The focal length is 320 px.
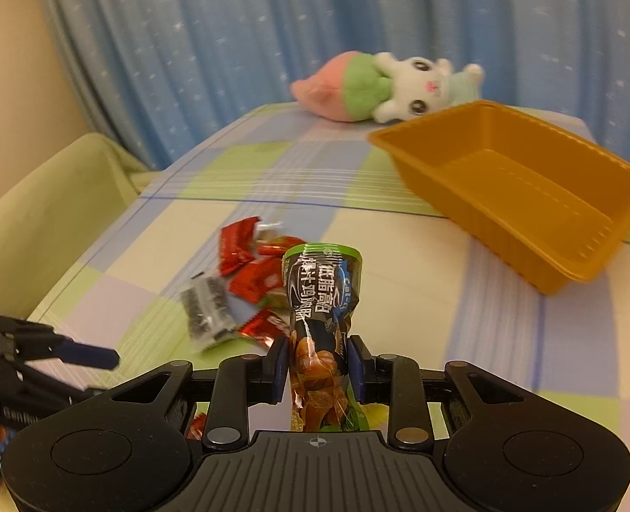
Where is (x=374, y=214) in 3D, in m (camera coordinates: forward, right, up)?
(0.335, 0.063, 0.043)

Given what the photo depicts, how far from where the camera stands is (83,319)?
0.328 meters

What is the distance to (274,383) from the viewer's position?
0.090 meters

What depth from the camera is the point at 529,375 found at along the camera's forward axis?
0.561ft

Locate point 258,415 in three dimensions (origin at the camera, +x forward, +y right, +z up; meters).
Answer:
(0.196, -0.038, -0.107)

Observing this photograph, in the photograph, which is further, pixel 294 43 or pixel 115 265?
pixel 294 43

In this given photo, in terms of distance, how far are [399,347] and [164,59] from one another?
118.8 centimetres

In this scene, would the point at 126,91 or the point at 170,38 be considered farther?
the point at 126,91

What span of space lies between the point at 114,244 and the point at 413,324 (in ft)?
1.497

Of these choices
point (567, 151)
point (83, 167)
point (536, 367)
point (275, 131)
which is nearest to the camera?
point (536, 367)

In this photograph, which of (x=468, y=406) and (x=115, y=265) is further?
(x=115, y=265)

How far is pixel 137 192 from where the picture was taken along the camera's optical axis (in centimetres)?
123.7

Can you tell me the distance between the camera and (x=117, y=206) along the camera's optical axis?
1198mm

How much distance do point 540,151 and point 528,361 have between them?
0.901 ft

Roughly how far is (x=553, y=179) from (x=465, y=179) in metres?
0.118

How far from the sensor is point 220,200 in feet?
1.462

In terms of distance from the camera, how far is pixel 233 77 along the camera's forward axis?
0.838 metres

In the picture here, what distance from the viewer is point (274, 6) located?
63.1 cm

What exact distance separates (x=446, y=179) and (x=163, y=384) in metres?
0.242

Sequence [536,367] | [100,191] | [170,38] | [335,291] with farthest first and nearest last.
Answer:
1. [100,191]
2. [170,38]
3. [536,367]
4. [335,291]

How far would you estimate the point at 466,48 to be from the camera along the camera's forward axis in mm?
542

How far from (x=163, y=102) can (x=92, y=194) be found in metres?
0.474

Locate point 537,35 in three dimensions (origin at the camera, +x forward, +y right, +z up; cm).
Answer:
(41.6, 44.9, 45.3)
